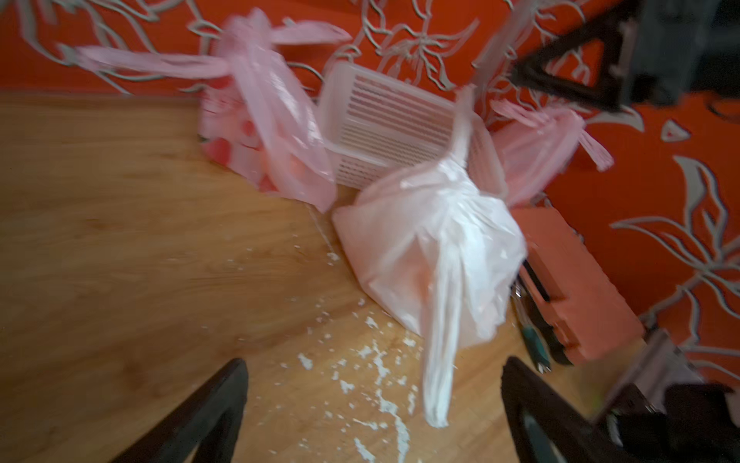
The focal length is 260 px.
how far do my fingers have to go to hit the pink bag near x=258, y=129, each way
left: 14.2 cm, up: 4.1 cm, forward: 26.9 cm
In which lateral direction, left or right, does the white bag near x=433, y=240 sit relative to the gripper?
right
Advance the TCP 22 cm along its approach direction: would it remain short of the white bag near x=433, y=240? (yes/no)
no
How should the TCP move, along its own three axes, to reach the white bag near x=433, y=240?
right: 5.9 cm, down: 4.4 cm, forward: 16.5 cm
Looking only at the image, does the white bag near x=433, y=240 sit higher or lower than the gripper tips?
higher
